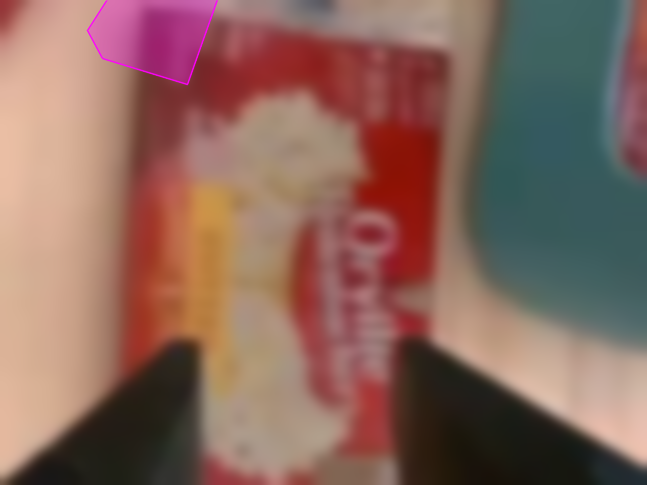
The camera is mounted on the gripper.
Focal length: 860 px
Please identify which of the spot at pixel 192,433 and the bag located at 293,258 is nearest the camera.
The spot at pixel 192,433
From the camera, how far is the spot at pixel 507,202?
28.3 cm
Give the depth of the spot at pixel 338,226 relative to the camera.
26.4 cm
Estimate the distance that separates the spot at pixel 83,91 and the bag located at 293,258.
7.8 cm
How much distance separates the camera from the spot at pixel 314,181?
26.1 cm
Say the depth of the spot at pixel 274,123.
25.5 cm
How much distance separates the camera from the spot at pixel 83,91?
24.3 cm
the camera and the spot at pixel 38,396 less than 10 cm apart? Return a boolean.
False
